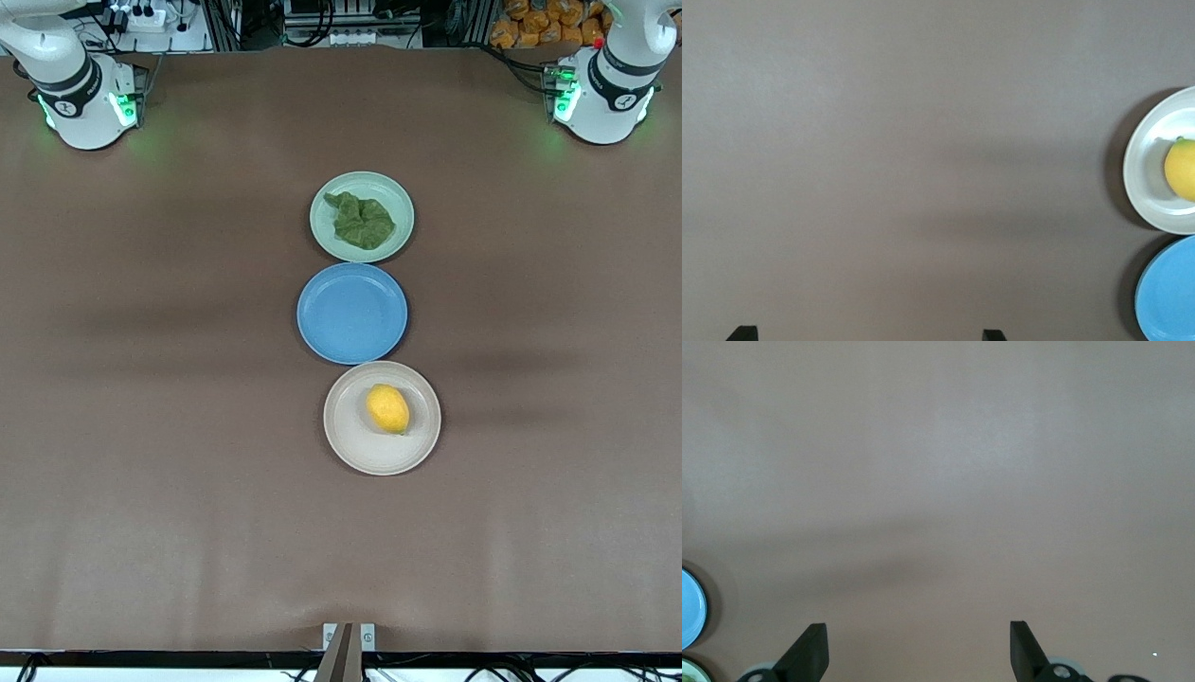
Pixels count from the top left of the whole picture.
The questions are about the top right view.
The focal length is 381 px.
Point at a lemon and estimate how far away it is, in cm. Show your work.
Location: (1186, 169)
Edges: (1184, 138), (1184, 198)
Span in the image = 198 - 138 = 60 px
True span ≈ 7.6 cm
Depth = focal length × true span / span in the image = 381 × 7.6 / 60 = 48.3 cm
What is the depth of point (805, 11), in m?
0.471
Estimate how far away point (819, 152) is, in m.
0.509
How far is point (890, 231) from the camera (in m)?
0.534
